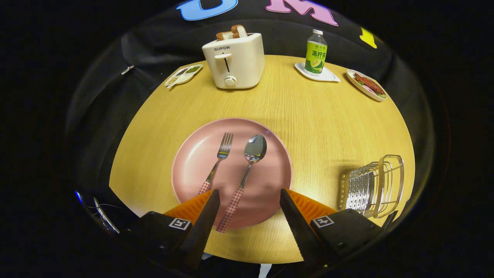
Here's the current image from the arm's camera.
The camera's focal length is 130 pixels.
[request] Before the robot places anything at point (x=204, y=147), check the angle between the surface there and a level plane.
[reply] about 5°
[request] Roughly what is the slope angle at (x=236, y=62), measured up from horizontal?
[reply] about 86°
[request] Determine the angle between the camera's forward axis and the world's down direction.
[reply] about 29°
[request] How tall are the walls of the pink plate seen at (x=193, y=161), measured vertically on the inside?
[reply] about 0.016 metres
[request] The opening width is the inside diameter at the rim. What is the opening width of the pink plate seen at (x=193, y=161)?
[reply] about 0.194 metres
